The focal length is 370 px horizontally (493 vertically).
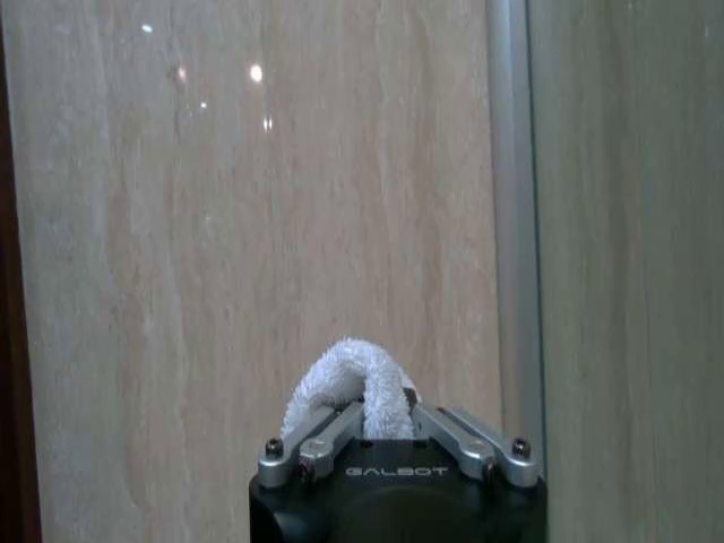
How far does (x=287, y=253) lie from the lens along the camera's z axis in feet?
1.31

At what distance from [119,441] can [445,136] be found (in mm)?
429

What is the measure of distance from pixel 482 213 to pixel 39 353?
0.48m

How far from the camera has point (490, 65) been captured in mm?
428

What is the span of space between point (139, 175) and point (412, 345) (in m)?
0.32

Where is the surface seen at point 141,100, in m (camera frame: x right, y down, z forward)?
(-0.230, -0.135, 0.376)

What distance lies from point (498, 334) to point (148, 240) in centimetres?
39.3

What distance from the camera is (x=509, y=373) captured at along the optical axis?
0.42 metres

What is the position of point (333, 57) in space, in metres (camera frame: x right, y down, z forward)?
(-0.035, -0.181, 0.406)

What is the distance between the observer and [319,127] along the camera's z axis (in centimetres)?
40.3

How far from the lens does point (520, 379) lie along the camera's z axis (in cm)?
40.8

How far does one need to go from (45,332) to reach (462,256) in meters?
0.44

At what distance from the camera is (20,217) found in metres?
0.36

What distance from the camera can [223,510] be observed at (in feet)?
1.28

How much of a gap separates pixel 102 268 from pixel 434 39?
405 millimetres

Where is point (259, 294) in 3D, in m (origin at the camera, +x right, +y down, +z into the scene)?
(-0.113, 0.015, 0.394)

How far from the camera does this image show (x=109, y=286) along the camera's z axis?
371 millimetres

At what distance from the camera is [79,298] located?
14.46 inches
